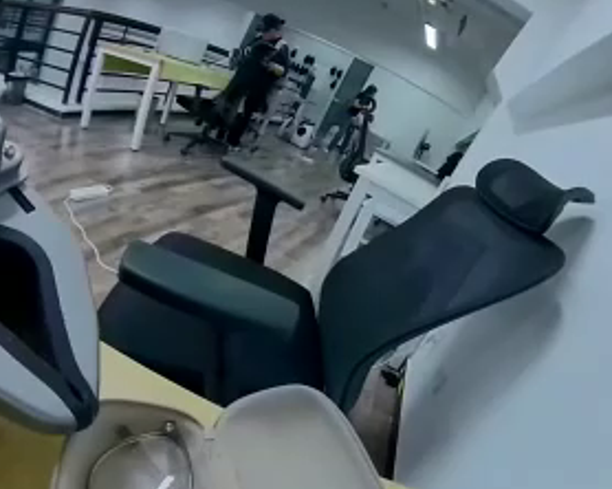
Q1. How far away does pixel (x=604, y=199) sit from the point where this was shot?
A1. 54.5 cm

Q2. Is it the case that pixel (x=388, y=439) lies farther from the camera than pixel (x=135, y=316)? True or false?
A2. True

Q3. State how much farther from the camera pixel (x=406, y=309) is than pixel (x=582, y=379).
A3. 28.8 cm

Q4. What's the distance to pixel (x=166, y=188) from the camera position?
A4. 240.2 cm

